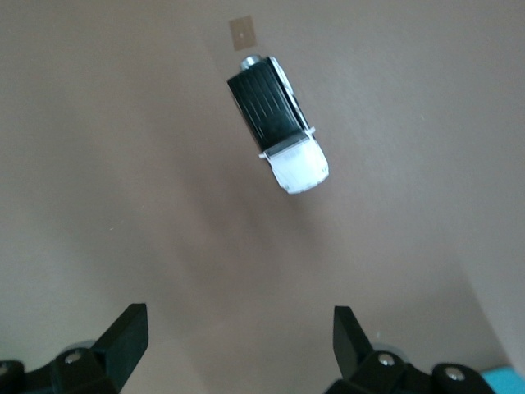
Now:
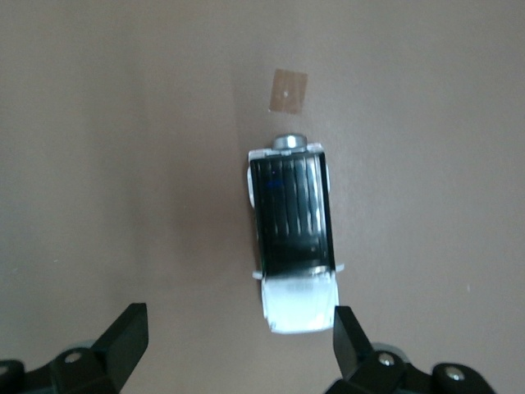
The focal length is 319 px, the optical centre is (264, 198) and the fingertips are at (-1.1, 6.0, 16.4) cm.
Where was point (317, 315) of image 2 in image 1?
[314, 169]
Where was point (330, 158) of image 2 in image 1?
[287, 65]
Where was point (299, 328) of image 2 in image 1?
[306, 185]
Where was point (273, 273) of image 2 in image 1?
[271, 150]
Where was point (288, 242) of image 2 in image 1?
[269, 123]
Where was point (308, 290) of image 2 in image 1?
[299, 154]
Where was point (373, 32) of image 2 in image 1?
out of view
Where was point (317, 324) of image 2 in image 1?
[317, 176]
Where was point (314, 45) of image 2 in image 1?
out of view
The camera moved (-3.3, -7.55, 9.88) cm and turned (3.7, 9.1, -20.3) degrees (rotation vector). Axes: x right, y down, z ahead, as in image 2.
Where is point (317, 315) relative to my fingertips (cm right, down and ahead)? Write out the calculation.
In image 1: (314, 169)
Lens distortion: small
Corrected for the turn = (314, 169) rotated by (-3.7, -9.1, 20.3) degrees = (267, 200)
Shift in y = 200 - 315 = -115 px
Pixels from centre = 200 - 198 = 2 px
Depth = (focal length * move down - pixels from centre * move ahead) / shift = (319 * (-7.55) - 2 * 9.88) / (-115) = (-2408.45 - 19.76) / (-115) = -2428.21 / (-115) = 21.1 cm
Right of the camera = (x - centre x) * depth / focal length = (317 - 264) * 21.1 / 319 = 3.5 cm
Down from the camera = (y - centre y) * depth / focal length = (315 - 198) * 21.1 / 319 = 7.7 cm
From the fingertips = (right, down, depth) - fingertips = (3.5, 7.7, 21.1) - (-1.1, 6.0, 16.4) = (4.6, 1.7, 4.7) cm
Between the fingers? no
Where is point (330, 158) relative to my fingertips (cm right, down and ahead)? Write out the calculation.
In image 1: (287, 65)
Lens distortion: small
Corrected for the turn = (287, 65) rotated by (-3.7, -9.1, 20.3) degrees = (277, 96)
Shift in y = 96 - 158 = -62 px
Pixels from centre = 96 - 198 = -102 px
Depth = (focal length * move down - pixels from centre * move ahead) / shift = (319 * (-7.55) - (-102) * 9.88) / (-62) = (-2408.45 - (-1007.76)) / (-62) = -1400.69 / (-62) = 22.6 cm
Right of the camera = (x - centre x) * depth / focal length = (330 - 264) * 22.6 / 319 = 4.7 cm
Down from the camera = (y - centre y) * depth / focal length = (158 - 198) * 22.6 / 319 = -2.8 cm
From the fingertips = (right, down, depth) - fingertips = (4.7, -2.8, 22.6) - (-1.1, 6.0, 16.4) = (5.8, -8.8, 6.2) cm
Between the fingers? no
